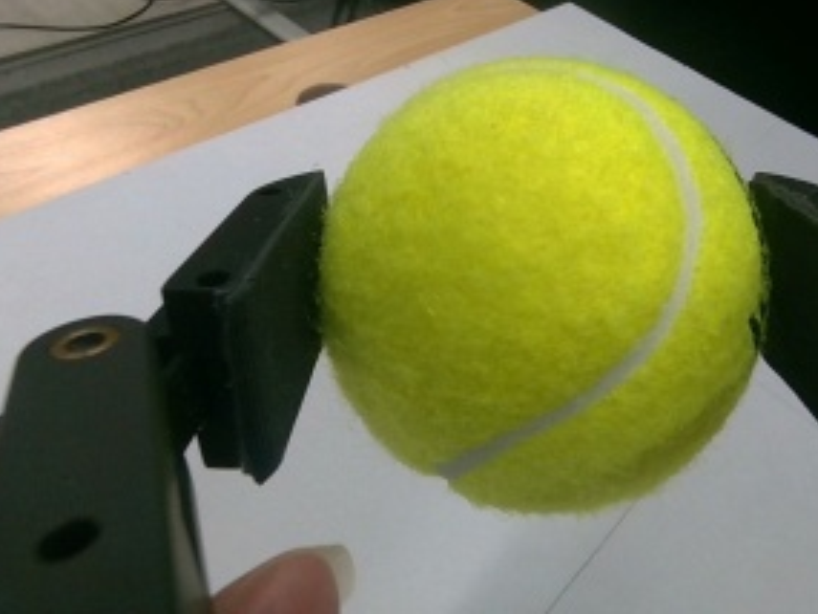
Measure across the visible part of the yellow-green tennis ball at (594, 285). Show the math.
Actual size: about 6.5 cm
Endpoints: (322, 285), (762, 285)
Size in pixels = 762 - 322 = 440 px
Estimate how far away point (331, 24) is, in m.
1.80
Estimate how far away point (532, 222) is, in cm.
8.0
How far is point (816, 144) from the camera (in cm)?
46.1
